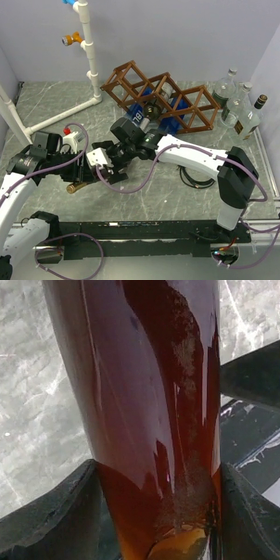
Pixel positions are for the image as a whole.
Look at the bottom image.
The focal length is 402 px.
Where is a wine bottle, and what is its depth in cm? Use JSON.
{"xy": [146, 356], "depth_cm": 12.4}
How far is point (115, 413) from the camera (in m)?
0.127
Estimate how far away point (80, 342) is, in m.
0.130
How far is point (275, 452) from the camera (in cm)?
42.2
